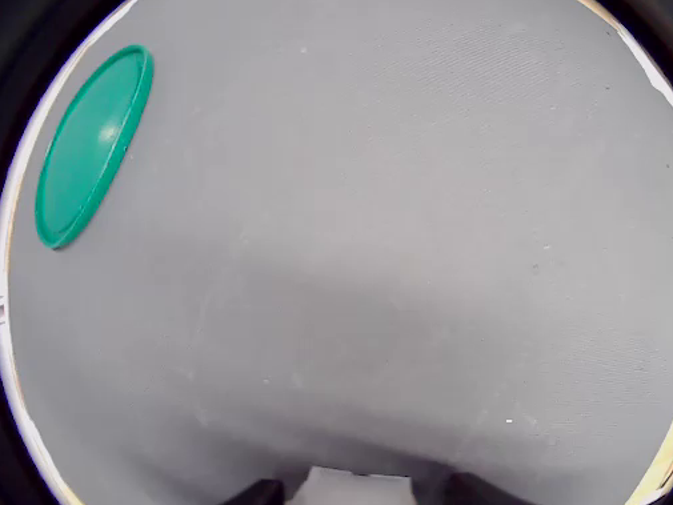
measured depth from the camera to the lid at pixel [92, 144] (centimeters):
8.8
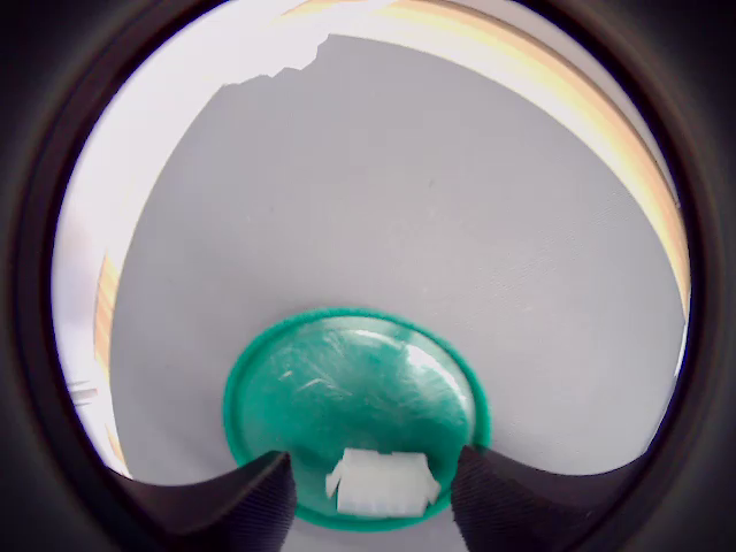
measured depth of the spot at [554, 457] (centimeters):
8.5
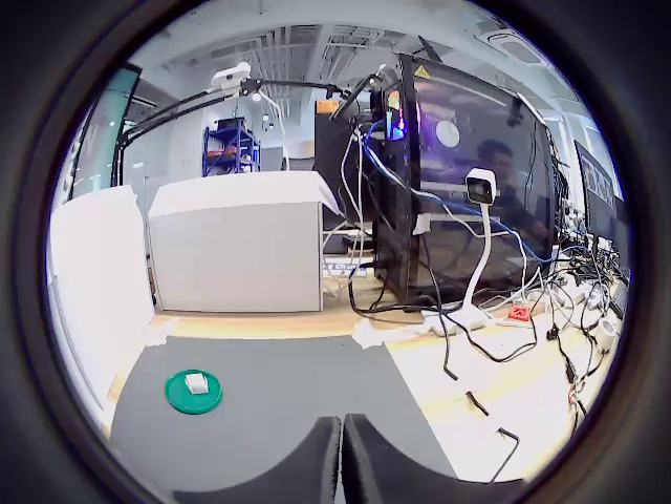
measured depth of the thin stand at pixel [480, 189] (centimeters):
40.4
